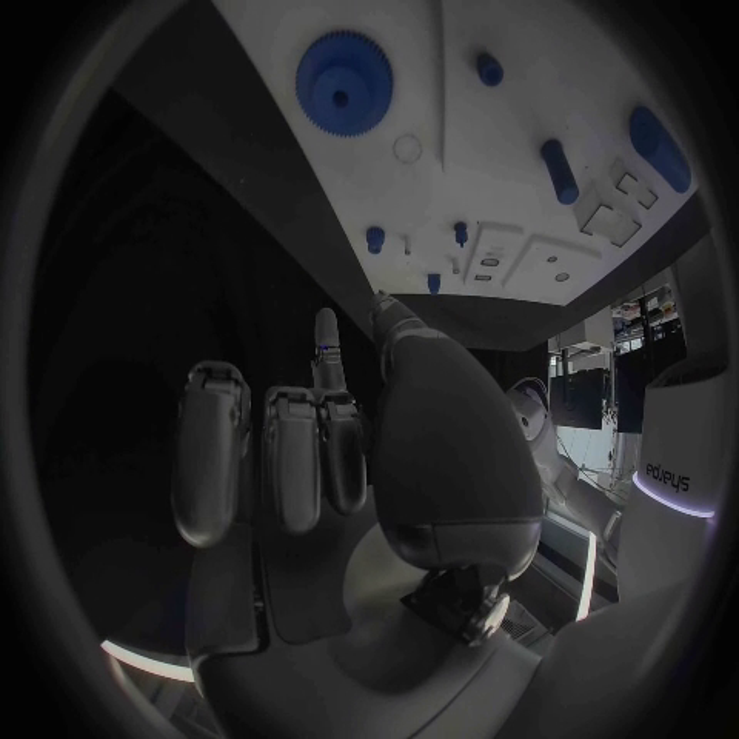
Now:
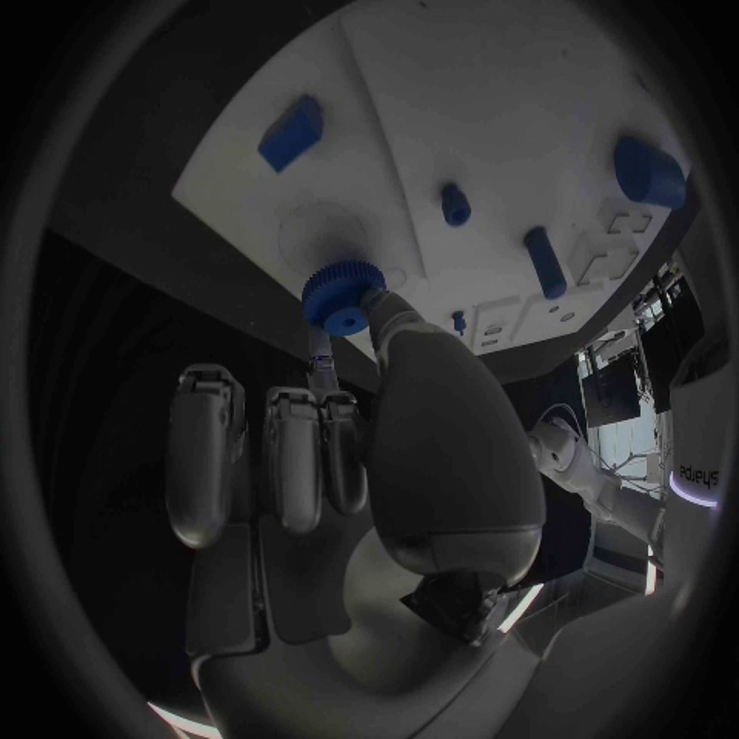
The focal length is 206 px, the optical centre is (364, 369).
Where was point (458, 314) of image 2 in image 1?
[460, 226]
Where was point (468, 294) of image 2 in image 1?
[476, 205]
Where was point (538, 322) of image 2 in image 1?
[534, 271]
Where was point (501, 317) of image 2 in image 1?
[501, 247]
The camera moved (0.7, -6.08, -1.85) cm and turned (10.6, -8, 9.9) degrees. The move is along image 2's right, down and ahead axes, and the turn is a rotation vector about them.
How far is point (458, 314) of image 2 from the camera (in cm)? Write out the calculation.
In image 1: (460, 226)
Lens distortion: too large to triangulate
Depth by eye ~ 21.6 cm
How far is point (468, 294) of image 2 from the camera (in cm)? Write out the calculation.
In image 1: (476, 205)
Lens distortion: too large to triangulate
Depth by eye ~ 18.9 cm
